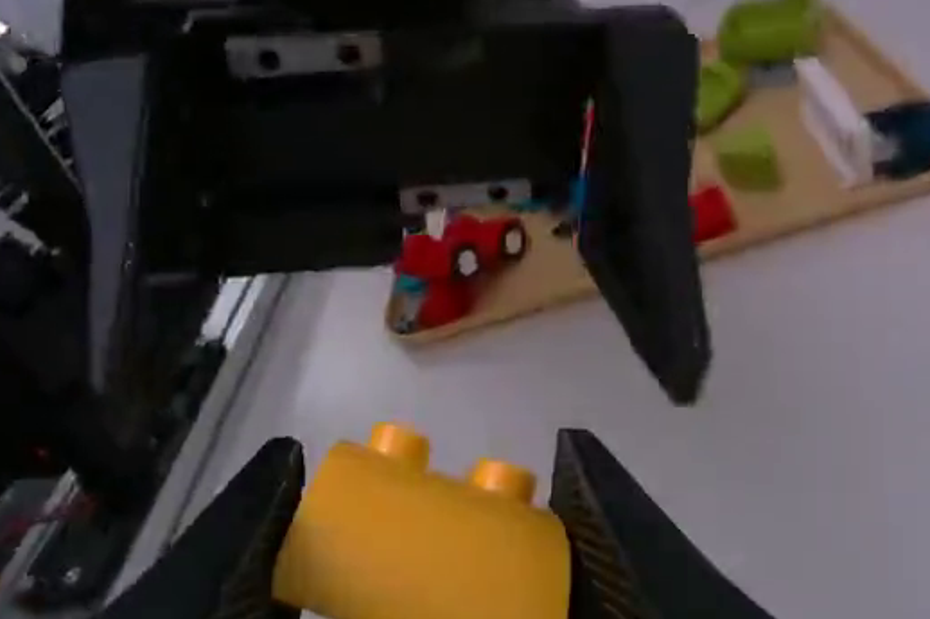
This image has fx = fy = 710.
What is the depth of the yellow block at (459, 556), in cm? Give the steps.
Real size ≈ 3.2 cm
Opposite edges: (301, 501), (568, 594)
Size in pixels = √((568 − 301)² + (594 − 501)²) = 283 px
Distance = focal length × real size / size in pixels = 710 × 3.2 / 283 = 8.0 cm
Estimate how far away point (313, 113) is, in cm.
17.8
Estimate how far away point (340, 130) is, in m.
0.18
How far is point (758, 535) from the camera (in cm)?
29.2
